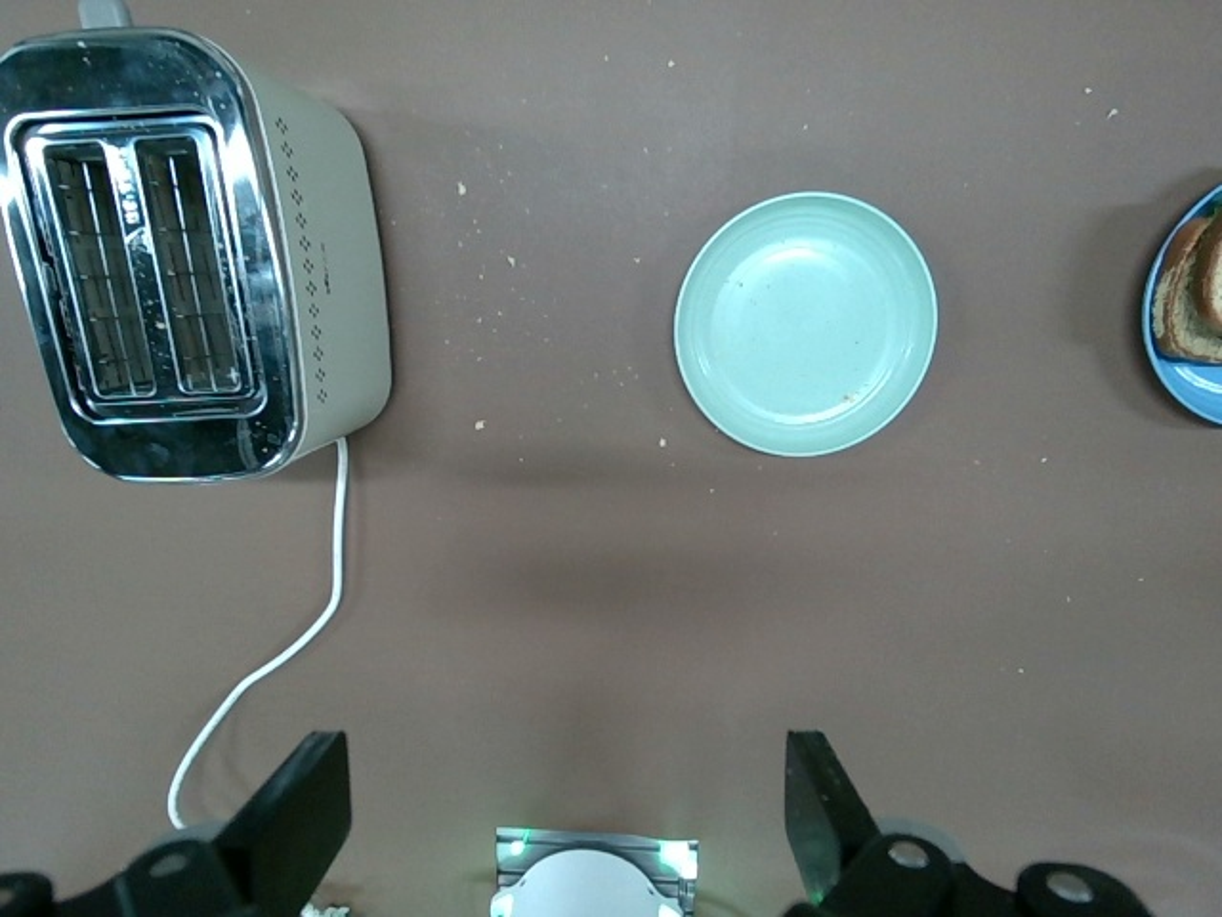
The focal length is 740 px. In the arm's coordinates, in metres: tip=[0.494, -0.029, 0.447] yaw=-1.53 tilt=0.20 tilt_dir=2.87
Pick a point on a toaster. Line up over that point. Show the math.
Toaster: at (188, 199)
Where the gripper would land: (637, 390)
Offset right in the picture ≈ -0.252 m
Offset up in the picture ≈ 0.143 m
Picture right, in the arm's axes = (cos(yaw), sin(yaw)) = (cos(-1.53), sin(-1.53)) = (0.041, -0.999)
Picture up, in the arm's axes = (-sin(yaw), cos(yaw)) = (0.999, 0.041)
Move = offset right × picture right + offset up × picture up = -0.252 × (0.041, -0.999) + 0.143 × (0.999, 0.041) = (0.133, 0.258) m
New position = tip + move = (0.494, -0.029) + (0.133, 0.258) = (0.627, 0.229) m
Length of the move = √(0.133² + 0.258²) = 0.290 m
Lined up already (within 0.02 m)? 0.290 ≥ 0.02, so no
